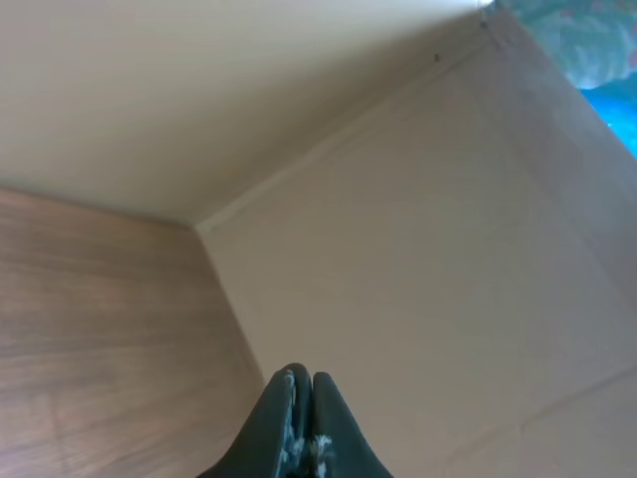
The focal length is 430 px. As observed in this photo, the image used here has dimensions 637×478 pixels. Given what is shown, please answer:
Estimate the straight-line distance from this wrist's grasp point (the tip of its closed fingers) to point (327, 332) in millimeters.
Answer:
798

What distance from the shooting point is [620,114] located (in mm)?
2215

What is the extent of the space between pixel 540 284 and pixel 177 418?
0.642 metres

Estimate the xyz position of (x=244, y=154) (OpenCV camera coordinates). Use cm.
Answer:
(-14.5, -16.5, 84.2)

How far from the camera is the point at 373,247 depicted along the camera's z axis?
0.867 m

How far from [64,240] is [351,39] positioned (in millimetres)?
542

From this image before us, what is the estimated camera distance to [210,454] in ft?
2.119

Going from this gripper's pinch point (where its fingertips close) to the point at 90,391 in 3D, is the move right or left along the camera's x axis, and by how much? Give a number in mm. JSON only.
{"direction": "left", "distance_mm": 280}

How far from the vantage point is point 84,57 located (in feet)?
1.579

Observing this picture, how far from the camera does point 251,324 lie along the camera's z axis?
93.4 centimetres

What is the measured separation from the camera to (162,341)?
68.9 cm

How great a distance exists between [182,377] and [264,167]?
46.0 cm

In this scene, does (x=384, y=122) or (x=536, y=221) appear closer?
(x=536, y=221)

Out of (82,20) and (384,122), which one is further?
(384,122)

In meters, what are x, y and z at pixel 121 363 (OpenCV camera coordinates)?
(-0.277, 0.174, 0.592)

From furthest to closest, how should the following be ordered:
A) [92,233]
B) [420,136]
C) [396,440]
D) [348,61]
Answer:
[420,136] → [396,440] → [348,61] → [92,233]

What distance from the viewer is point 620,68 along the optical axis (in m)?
2.232

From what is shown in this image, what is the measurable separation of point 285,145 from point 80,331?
0.520 metres

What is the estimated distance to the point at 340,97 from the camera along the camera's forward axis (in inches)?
32.92

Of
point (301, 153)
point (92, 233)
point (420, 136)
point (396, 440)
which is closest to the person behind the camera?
point (92, 233)

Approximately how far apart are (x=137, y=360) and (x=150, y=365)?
2.5 cm

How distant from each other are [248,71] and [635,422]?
82.1 centimetres

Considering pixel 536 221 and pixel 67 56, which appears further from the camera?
pixel 536 221

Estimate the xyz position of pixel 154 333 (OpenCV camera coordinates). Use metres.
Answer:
(-0.264, 0.153, 0.683)

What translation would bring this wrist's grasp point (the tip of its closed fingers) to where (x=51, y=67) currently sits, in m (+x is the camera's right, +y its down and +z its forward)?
(-0.297, -0.227, 0.375)

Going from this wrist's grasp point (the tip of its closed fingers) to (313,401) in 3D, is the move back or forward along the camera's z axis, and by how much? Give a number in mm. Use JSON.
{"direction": "back", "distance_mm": 18}

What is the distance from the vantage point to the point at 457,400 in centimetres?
78.5
